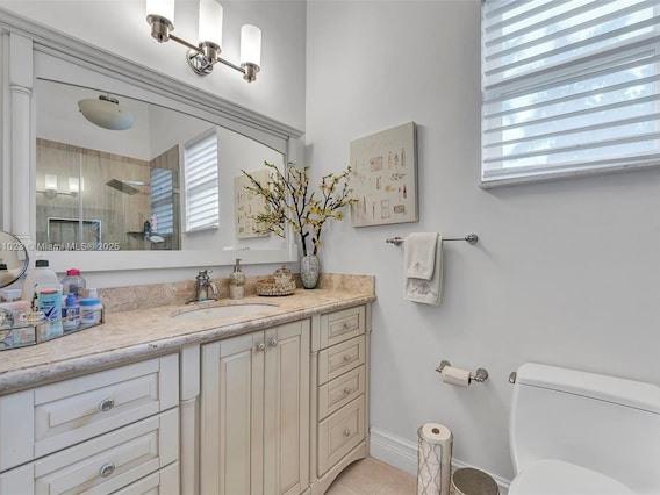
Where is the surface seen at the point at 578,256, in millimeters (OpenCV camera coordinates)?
(951, 33, 1144)

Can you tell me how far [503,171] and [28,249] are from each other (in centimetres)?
182

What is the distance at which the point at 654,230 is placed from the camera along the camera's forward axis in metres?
1.01

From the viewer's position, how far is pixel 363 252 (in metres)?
1.79

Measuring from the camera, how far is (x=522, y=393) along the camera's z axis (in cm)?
111

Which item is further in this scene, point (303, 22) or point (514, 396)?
point (303, 22)

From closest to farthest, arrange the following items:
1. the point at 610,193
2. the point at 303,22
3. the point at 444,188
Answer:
1. the point at 610,193
2. the point at 444,188
3. the point at 303,22

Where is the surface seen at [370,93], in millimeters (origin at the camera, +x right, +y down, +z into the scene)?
(235, -890, 1778)

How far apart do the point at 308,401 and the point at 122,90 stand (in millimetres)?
1526

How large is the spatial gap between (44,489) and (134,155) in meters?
1.14

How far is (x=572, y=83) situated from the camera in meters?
1.15

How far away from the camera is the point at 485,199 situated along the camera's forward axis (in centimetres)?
136

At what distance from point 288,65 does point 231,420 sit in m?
2.00

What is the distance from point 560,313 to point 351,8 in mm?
2003

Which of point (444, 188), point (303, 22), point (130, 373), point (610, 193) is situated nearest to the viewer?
point (130, 373)

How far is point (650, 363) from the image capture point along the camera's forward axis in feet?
3.33

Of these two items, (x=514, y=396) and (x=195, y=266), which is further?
(x=195, y=266)

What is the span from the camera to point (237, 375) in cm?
109

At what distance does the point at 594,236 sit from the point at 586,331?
0.36m

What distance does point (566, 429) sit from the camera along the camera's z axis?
3.37 ft

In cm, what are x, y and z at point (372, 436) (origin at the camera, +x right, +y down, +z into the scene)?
(24, 106, 173)

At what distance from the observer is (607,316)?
1092 millimetres

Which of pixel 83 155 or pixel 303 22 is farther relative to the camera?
pixel 303 22
